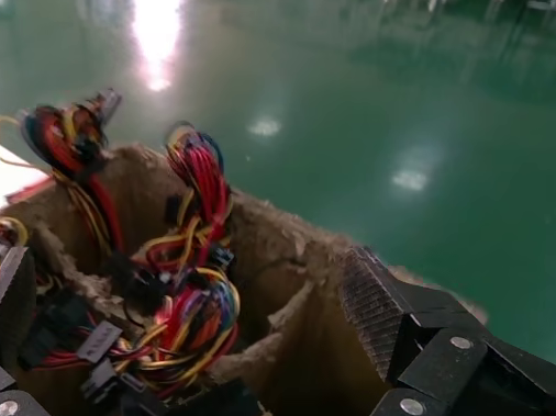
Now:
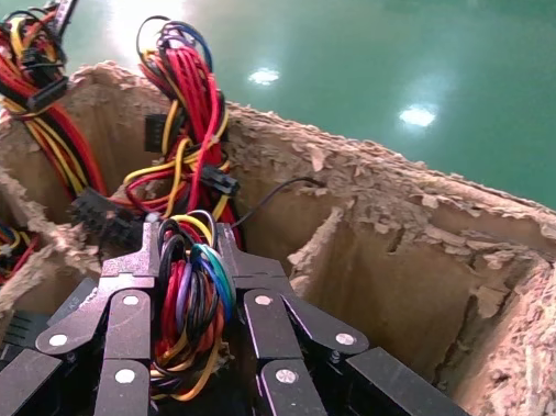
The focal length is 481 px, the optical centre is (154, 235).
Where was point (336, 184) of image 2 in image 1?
[313, 266]
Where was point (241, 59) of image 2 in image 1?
[244, 113]
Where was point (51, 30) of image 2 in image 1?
[96, 117]
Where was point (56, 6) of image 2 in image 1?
[102, 98]
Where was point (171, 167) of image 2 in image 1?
[184, 239]
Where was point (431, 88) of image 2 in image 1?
[420, 157]
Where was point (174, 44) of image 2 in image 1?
[195, 146]
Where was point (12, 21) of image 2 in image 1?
[67, 110]
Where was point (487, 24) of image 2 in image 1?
[475, 102]
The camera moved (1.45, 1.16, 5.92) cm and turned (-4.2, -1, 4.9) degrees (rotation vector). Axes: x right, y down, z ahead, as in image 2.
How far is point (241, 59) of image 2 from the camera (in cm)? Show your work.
Same point in image 1: (244, 113)
Lens distortion: small
Corrected for the turn = (244, 113) rotated by (4.2, 1, -4.9) degrees = (242, 66)
Disparity in y = 66 - 59 = 7 px, too small to triangulate
Depth by eye ≈ 218.4 cm
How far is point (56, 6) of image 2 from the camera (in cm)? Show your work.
Same point in image 1: (102, 98)
Lens distortion: small
Corrected for the turn = (102, 98) rotated by (4.2, 1, -4.9) degrees = (96, 64)
Disparity in y = 64 - 6 = 58 px
Pixels from centre = 64 - 235 = -171 px
Depth = (focal length × move down - pixels from centre × move ahead) / disparity = (481 × 1.16 - (-171) × 5.92) / 58 = (557.96 - (-1012.32)) / 58 = 1570.28 / 58 = 27.1 cm
